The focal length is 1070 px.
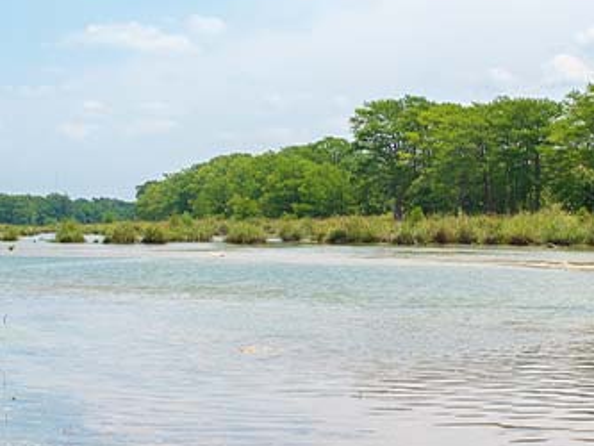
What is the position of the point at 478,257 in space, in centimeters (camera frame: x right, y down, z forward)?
(730, 139, 4280)

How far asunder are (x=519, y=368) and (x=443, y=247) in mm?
45932

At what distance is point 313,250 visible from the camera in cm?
5581

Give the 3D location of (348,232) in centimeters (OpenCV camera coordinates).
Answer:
(336, 63, 6914)

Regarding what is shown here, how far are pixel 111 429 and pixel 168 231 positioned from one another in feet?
210

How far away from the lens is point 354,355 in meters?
13.3

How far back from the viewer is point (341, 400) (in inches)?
393

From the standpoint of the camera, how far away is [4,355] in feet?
43.6

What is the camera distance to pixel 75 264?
38.2m

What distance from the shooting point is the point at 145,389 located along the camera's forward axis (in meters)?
10.5

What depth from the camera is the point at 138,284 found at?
88.6 feet

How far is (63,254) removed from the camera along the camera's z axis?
48930 mm

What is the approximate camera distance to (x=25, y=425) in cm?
875

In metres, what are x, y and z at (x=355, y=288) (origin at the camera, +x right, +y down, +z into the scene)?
(1.43, 1.57, 25.91)
